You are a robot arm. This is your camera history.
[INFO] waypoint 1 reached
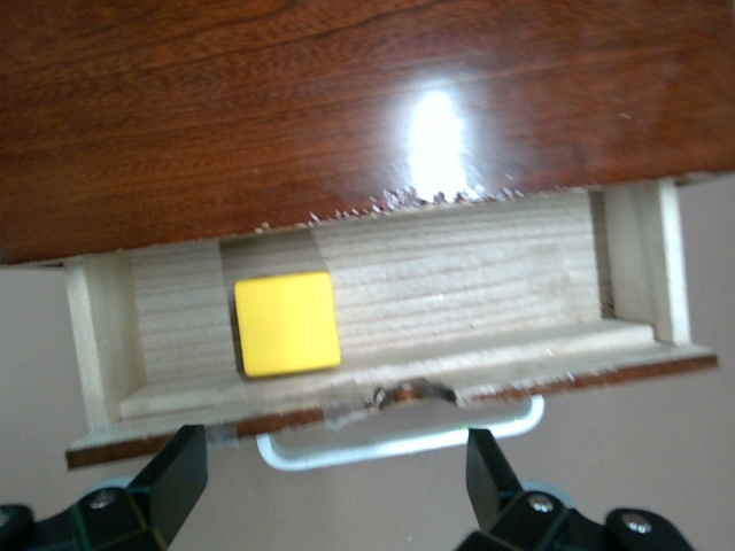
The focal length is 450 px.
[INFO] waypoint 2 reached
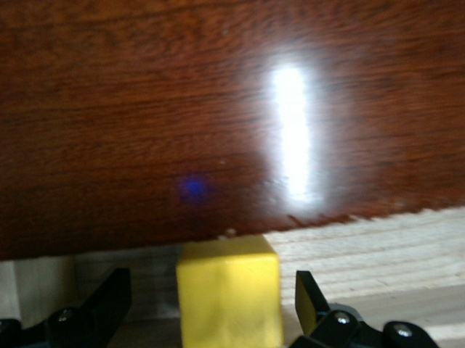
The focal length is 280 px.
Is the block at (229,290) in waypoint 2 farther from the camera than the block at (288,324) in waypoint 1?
No
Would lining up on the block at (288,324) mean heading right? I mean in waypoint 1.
No
